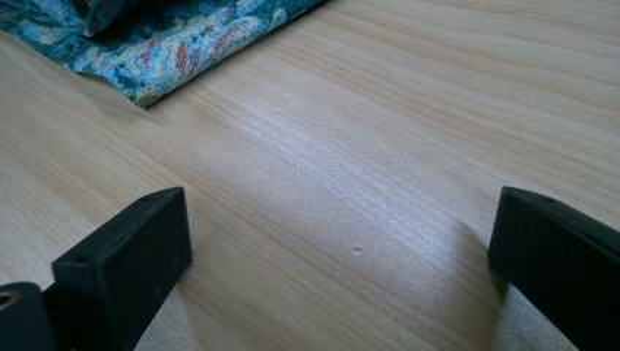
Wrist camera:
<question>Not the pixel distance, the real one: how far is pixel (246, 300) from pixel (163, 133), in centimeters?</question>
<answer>Roughly 7.0 centimeters.</answer>
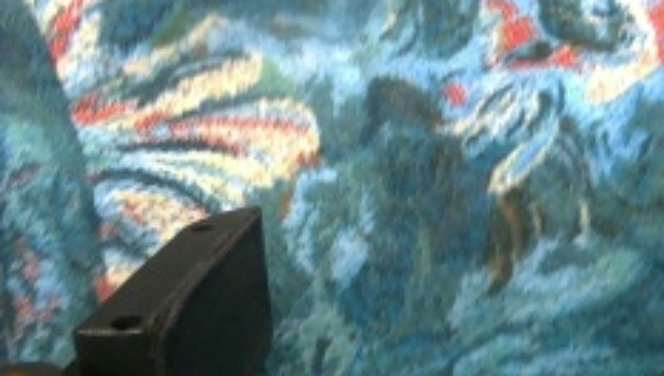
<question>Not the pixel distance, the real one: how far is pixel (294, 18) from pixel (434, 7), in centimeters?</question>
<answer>Roughly 3.4 centimeters.</answer>
